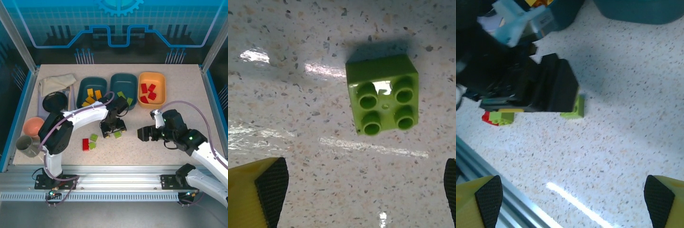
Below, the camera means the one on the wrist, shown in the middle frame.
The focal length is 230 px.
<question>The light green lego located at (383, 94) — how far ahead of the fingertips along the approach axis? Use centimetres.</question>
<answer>2.3</answer>
